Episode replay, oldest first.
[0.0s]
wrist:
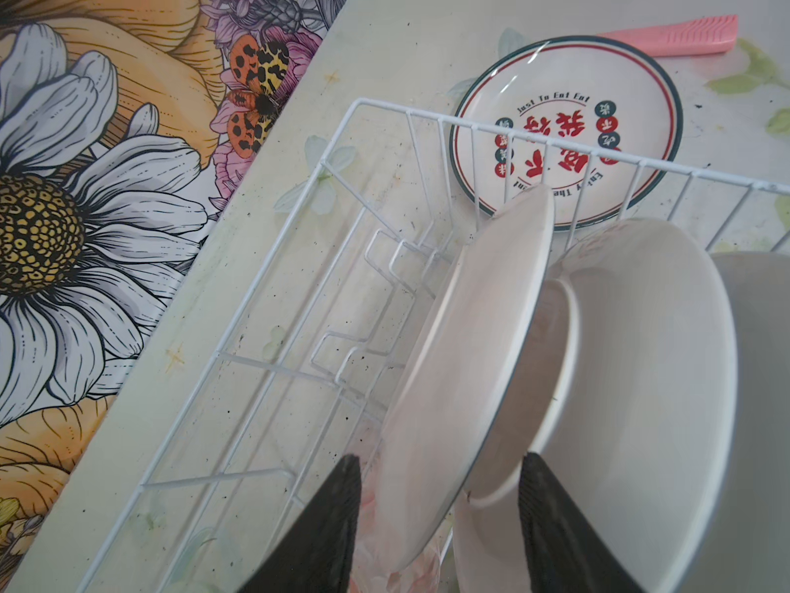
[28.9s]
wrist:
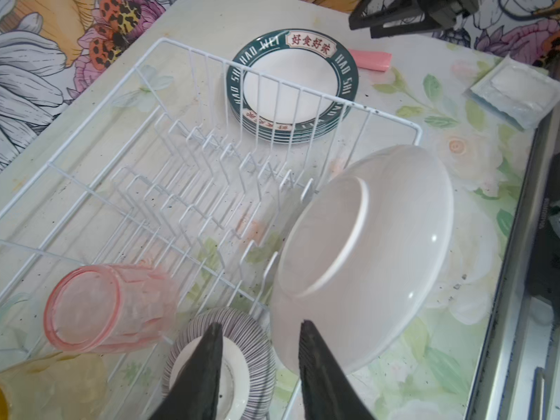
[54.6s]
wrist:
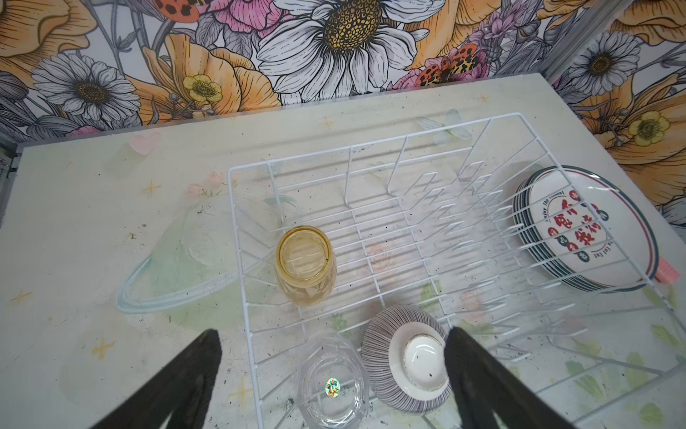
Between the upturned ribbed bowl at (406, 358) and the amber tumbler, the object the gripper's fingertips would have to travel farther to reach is the upturned ribbed bowl.
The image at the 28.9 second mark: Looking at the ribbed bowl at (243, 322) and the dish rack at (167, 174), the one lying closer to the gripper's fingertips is the ribbed bowl.
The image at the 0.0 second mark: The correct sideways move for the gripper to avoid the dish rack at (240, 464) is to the right.
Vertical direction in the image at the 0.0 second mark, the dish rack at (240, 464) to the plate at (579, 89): up.
